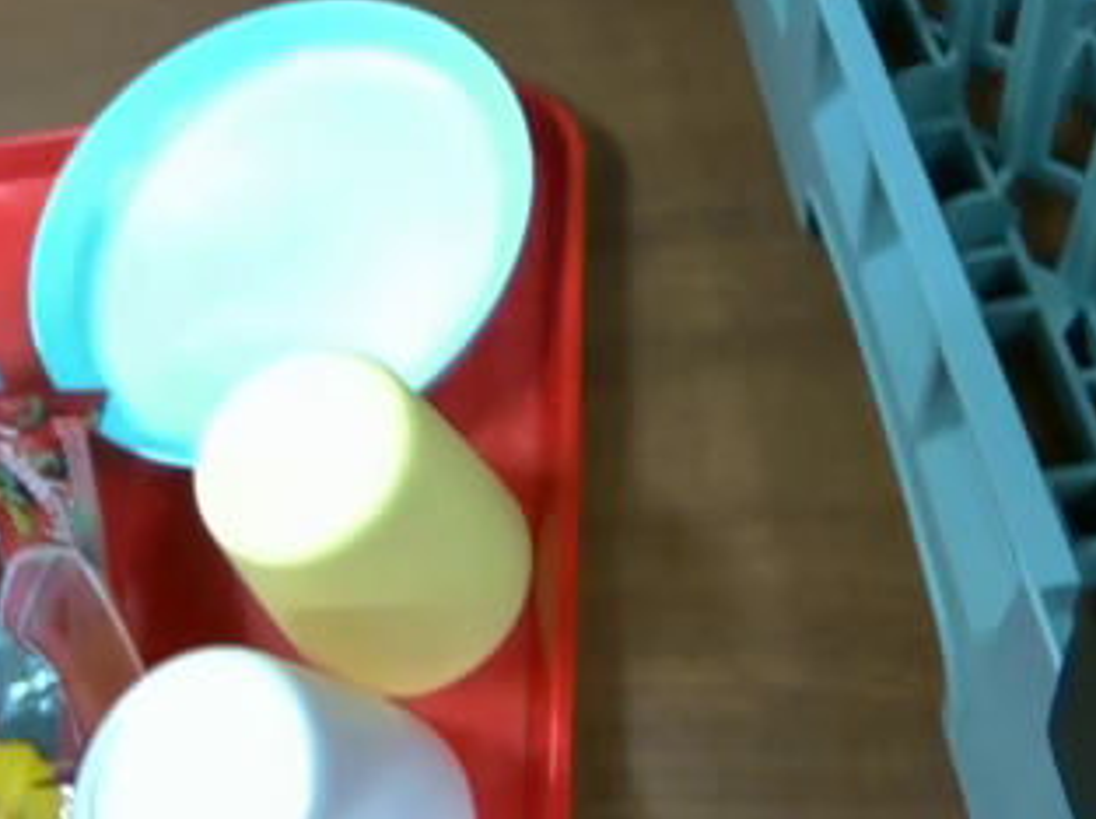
Q: Which way should the yellow cup @ [362, 516] slide to reach the nearer side edge of the photo, right or left?
Options: left | right
A: left
Q: Is less or more of the white cup @ [260, 775] found on the photo's right half than on its left half?
Options: more | less
A: less
